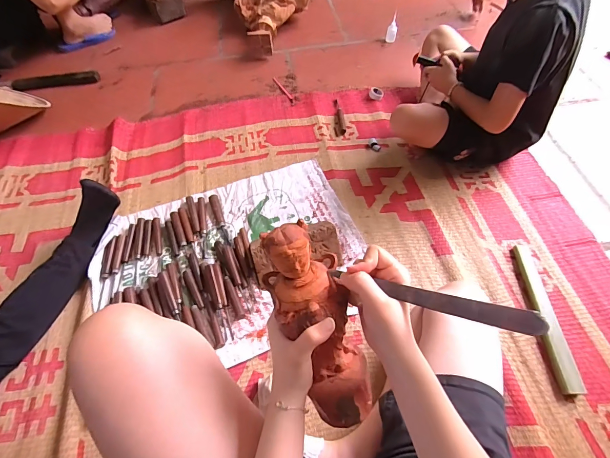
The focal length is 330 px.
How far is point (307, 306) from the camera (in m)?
0.343
